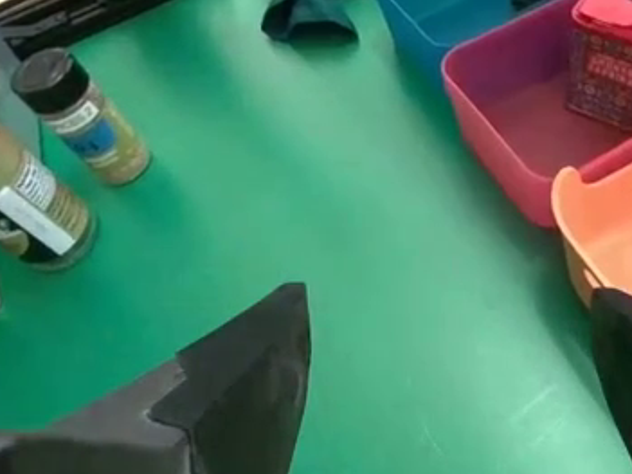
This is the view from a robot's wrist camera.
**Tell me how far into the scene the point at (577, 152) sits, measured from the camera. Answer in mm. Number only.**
377

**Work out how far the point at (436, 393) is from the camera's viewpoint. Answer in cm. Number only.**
32.6

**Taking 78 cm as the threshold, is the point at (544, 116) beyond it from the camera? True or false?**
False

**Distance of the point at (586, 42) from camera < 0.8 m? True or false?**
True

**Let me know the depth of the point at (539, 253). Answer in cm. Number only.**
35.1

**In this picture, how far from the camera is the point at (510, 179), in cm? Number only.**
34.8

